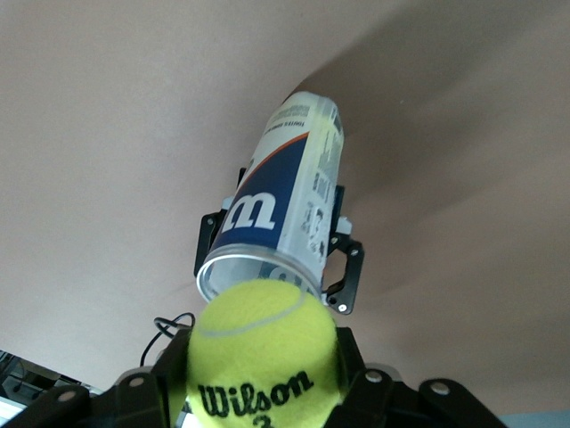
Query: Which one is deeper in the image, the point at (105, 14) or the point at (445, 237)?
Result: The point at (445, 237)
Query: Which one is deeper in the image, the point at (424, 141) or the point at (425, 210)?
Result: The point at (425, 210)
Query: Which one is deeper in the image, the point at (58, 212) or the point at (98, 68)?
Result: The point at (58, 212)
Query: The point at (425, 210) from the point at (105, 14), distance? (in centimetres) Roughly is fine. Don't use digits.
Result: Thirty-nine centimetres
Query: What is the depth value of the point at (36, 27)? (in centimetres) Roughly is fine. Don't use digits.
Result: Thirty-four centimetres
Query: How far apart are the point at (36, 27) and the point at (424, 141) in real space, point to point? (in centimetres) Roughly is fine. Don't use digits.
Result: Forty centimetres
